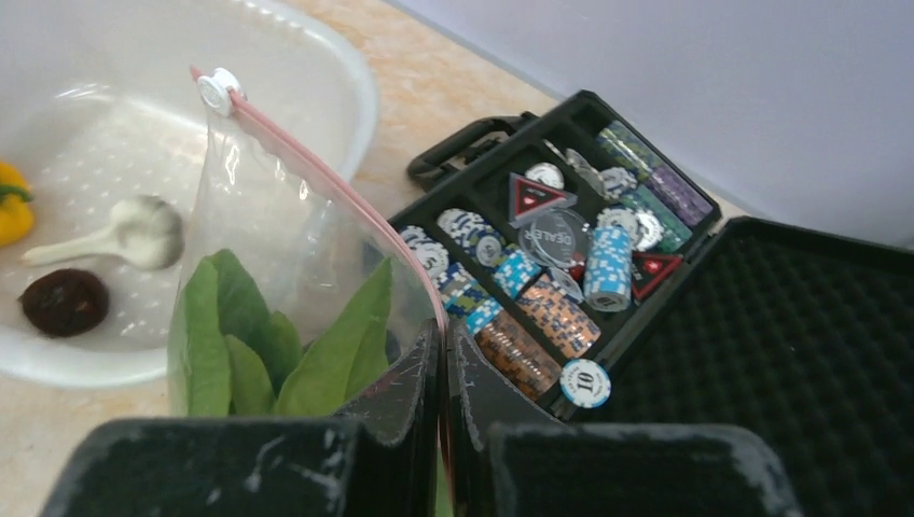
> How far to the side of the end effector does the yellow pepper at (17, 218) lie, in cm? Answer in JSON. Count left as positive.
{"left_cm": 33.3}
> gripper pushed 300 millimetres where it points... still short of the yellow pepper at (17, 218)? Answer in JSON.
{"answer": false}
